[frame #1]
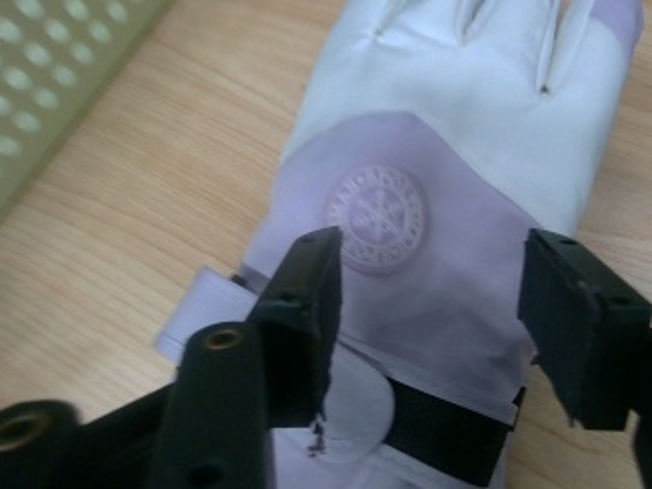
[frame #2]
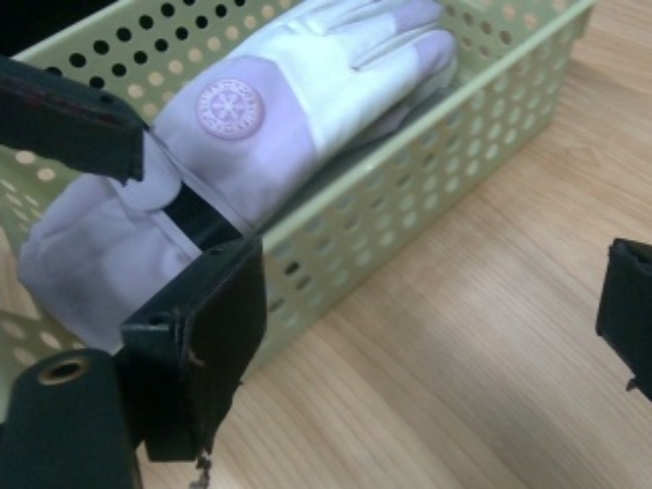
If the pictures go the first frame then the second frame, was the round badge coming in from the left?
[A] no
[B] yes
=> A
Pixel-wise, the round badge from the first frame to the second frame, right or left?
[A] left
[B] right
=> A
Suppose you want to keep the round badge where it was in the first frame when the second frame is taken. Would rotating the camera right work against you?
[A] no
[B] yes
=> B
